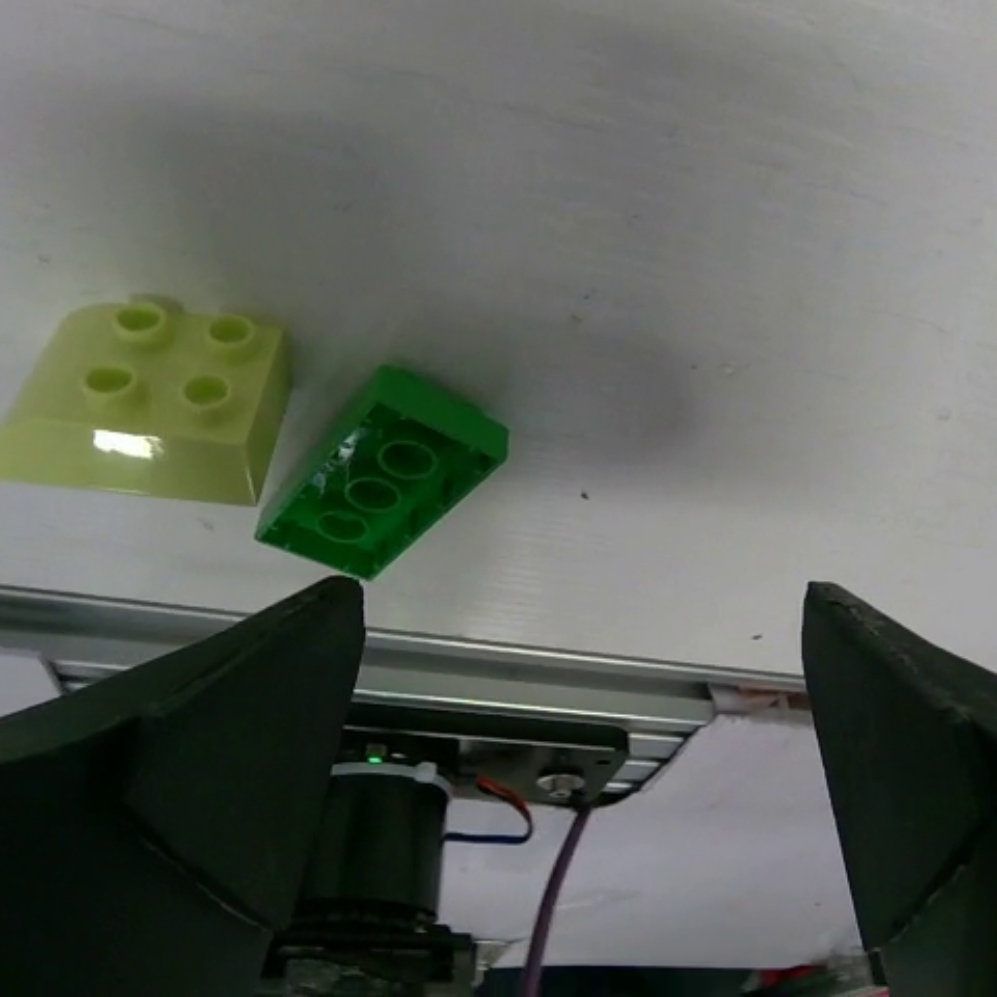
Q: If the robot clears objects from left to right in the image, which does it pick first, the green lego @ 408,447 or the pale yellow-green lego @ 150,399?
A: the pale yellow-green lego
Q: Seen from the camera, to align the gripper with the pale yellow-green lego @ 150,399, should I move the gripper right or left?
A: left
